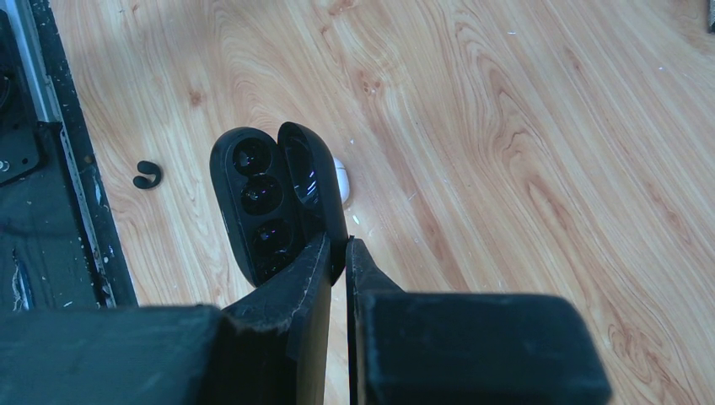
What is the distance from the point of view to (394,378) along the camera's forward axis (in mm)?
31

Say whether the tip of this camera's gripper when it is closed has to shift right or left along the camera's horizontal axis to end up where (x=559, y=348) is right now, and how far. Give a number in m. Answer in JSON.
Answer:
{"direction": "right", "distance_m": 0.024}

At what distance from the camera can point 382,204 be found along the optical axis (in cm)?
31.3

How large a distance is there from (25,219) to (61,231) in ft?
0.128

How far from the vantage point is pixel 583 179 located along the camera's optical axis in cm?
29.7

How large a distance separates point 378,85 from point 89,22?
1.049ft

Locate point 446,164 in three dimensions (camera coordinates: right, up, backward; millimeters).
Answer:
(80, 31, -312)

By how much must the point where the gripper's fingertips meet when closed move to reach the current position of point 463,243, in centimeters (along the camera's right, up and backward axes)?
(9.7, -1.8, -15.0)

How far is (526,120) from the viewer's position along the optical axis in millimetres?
310

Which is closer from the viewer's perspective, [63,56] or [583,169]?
[583,169]

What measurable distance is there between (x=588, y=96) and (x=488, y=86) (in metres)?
0.083

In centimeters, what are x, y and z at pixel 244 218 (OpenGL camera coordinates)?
(-4.0, -0.6, -13.2)

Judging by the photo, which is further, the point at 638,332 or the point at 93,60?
the point at 93,60

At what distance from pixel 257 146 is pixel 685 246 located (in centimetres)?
33.3

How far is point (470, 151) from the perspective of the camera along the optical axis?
311mm

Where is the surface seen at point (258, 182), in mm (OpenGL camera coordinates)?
(-35, 6, -132)

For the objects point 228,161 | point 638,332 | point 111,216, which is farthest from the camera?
point 111,216

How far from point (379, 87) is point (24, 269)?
376 millimetres

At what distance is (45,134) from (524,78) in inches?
18.40

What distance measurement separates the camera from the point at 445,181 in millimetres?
310

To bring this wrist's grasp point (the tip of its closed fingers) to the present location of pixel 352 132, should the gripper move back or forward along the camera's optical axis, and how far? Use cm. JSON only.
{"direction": "forward", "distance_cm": 17.8}

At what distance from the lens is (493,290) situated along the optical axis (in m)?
0.291

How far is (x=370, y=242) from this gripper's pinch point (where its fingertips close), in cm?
16.2

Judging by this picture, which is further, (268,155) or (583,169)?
(583,169)

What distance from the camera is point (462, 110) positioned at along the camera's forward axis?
0.318m

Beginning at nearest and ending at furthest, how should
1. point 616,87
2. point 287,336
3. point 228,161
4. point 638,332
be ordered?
point 287,336 → point 228,161 → point 638,332 → point 616,87

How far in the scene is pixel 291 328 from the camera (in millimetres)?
66
